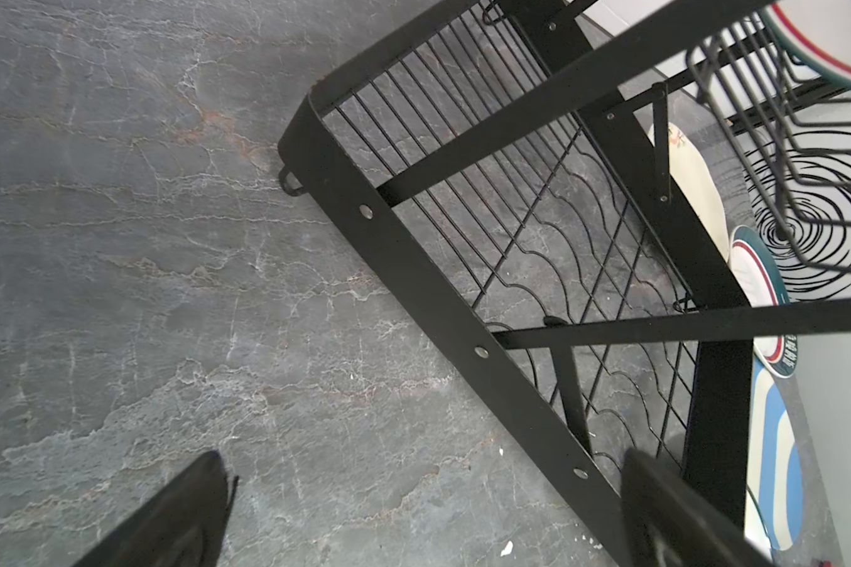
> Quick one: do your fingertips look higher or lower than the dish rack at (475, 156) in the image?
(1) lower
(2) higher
(1)
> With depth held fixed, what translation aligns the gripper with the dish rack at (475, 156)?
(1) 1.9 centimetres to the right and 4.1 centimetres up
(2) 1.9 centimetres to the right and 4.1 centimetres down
(1)
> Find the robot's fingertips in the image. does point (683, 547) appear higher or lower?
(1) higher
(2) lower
(2)
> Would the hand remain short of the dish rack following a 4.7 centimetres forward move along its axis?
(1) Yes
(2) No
(1)
